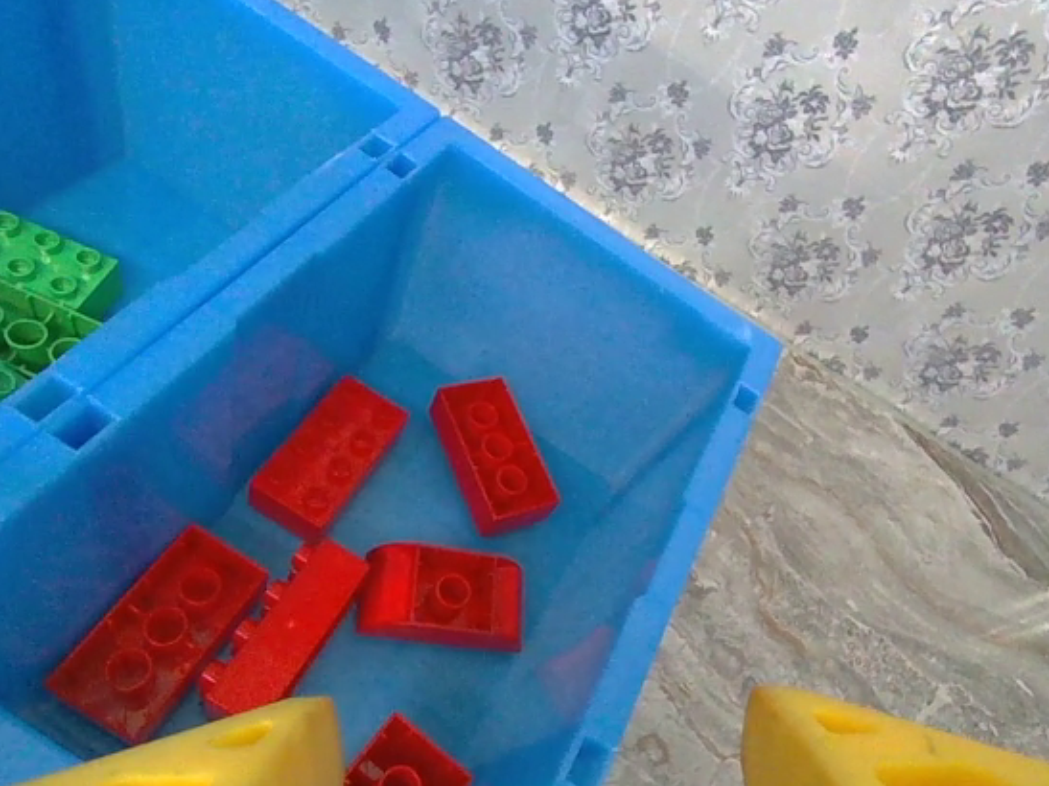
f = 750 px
Toward the blue bin near (449, 271) in the image: is the red lego near (125, 675) moved up or down?
Answer: up
If the robot picked up the blue bin near (449, 271), which horizontal direction would it need to carry it to reach the red lego near (125, 675)?
Answer: left
Does the red lego near (125, 675) span more than 70 mm in width?
Answer: nope
